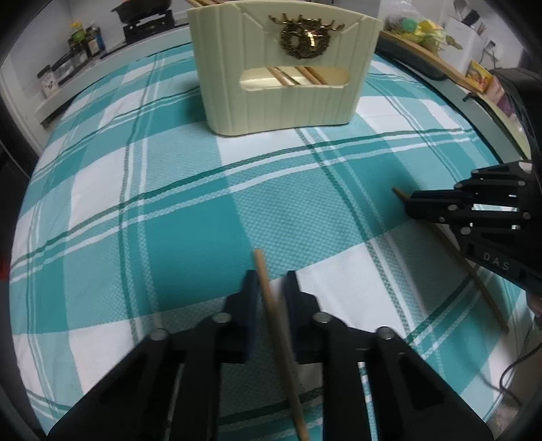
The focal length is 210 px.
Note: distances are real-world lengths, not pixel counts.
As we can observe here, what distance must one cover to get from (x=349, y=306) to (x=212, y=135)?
7.17 inches

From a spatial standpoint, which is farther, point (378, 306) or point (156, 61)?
point (156, 61)

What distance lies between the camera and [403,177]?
16.4 centimetres

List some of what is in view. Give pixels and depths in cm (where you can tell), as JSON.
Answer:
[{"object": "cream utensil holder", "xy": [284, 68]}, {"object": "checked tablecloth", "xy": [169, 237], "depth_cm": 13.4}]

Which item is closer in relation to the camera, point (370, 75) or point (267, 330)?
point (267, 330)

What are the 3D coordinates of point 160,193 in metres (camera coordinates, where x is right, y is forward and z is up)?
(-0.087, 0.151, 0.025)

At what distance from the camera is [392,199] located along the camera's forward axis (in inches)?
6.01

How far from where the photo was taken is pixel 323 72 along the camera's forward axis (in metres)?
0.15

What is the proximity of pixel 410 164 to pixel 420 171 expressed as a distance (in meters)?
0.01

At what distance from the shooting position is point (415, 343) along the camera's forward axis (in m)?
0.10

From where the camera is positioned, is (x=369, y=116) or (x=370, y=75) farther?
(x=370, y=75)

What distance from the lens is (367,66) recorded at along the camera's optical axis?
0.13 meters

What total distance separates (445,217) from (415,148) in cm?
12.0

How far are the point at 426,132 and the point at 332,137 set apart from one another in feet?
0.53

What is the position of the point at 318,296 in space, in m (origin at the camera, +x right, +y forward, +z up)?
(0.030, 0.119, -0.043)

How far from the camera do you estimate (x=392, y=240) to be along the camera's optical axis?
136 mm

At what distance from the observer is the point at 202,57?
11.1 cm

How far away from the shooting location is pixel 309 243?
0.441 ft
